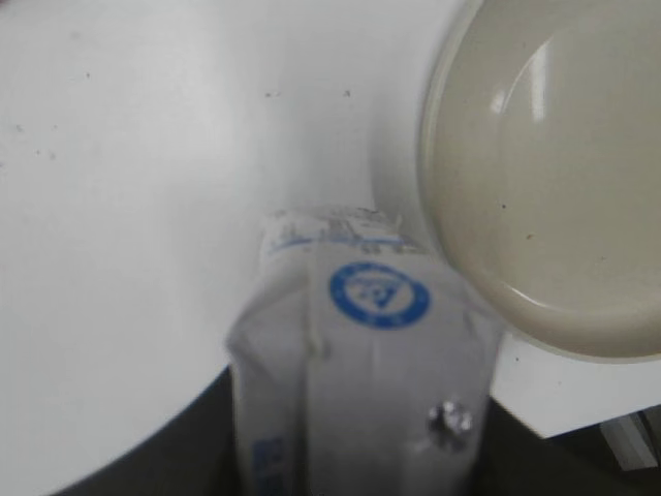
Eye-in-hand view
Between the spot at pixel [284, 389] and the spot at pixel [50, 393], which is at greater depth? The spot at pixel [50, 393].
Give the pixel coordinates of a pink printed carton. Pink printed carton not found.
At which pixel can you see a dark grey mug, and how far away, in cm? Not in frame.
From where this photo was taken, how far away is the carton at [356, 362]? 7.4 centimeters.
